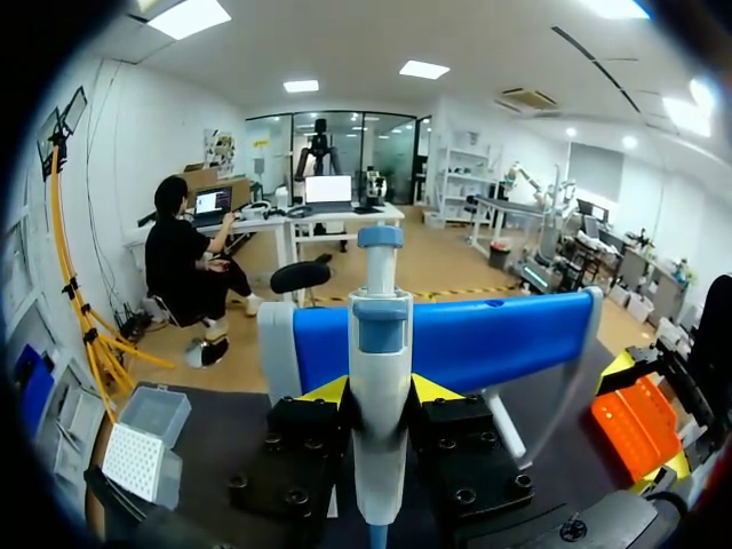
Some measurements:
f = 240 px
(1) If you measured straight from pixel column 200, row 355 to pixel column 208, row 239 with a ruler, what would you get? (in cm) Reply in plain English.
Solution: ~79 cm
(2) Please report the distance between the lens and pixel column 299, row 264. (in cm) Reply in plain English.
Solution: Around 121 cm.
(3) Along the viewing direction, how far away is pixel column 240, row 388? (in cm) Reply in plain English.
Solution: About 117 cm.
